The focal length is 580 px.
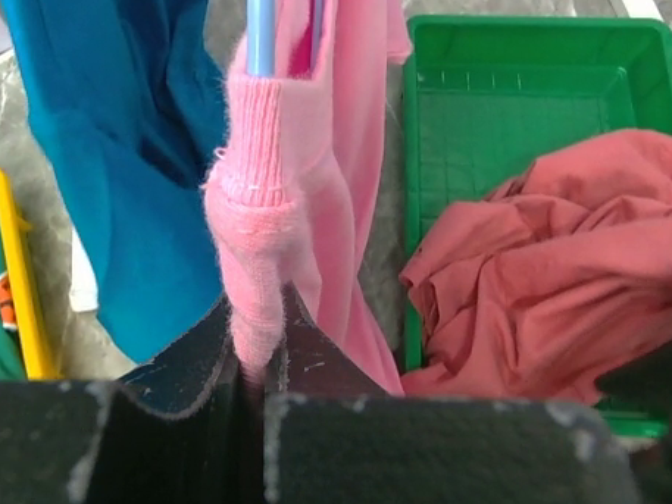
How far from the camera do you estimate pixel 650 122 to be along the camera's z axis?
551 millimetres

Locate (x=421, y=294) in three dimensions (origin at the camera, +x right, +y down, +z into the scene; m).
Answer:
(0.064, 0.032, 0.450)

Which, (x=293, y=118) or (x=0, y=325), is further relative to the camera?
(x=0, y=325)

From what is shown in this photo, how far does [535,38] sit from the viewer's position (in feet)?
1.834

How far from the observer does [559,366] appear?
43.0cm

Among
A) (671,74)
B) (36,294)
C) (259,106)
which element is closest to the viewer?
(259,106)

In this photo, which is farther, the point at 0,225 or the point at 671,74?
the point at 671,74

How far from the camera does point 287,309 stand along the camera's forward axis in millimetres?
114

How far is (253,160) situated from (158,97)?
0.504 metres

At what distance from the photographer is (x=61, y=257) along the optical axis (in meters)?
0.532

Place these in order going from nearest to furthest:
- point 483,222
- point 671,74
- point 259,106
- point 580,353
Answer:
point 259,106, point 580,353, point 483,222, point 671,74

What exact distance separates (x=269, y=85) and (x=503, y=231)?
41.2 cm

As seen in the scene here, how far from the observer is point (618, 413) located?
453 mm

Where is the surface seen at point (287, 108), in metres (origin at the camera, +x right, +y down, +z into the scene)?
(-0.007, -0.020, 0.078)

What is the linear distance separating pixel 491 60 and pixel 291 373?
22.38 inches

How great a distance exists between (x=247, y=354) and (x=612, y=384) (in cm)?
34.0

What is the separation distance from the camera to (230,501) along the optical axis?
0.069 m

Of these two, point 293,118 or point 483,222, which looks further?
point 483,222

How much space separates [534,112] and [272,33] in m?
0.560

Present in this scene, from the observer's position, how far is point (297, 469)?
3.1cm

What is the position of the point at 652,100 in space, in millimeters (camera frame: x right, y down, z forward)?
(295, -142, 551)

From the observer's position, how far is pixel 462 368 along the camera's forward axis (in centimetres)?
41.7

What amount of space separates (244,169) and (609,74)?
2.030 ft
